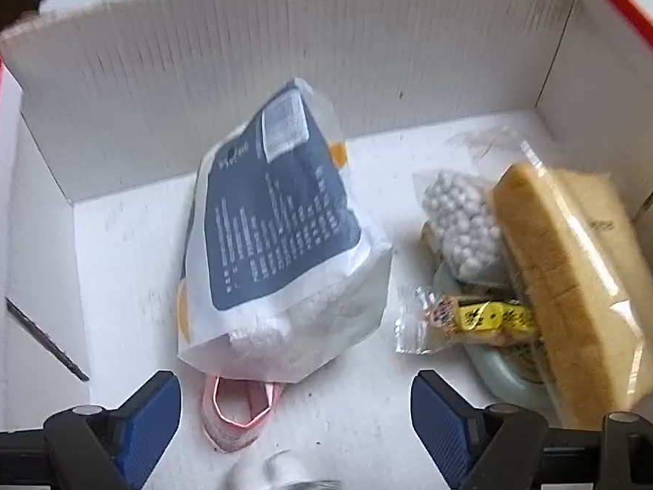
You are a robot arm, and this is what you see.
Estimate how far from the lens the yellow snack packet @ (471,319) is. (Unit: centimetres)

about 19.9 centimetres

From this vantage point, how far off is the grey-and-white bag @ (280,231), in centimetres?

about 18.7 centimetres

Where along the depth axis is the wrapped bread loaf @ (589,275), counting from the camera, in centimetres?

about 17.7 centimetres

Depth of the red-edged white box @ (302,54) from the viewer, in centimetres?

about 23.5 centimetres

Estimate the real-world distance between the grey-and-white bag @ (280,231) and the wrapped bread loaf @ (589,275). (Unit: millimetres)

about 111 millimetres

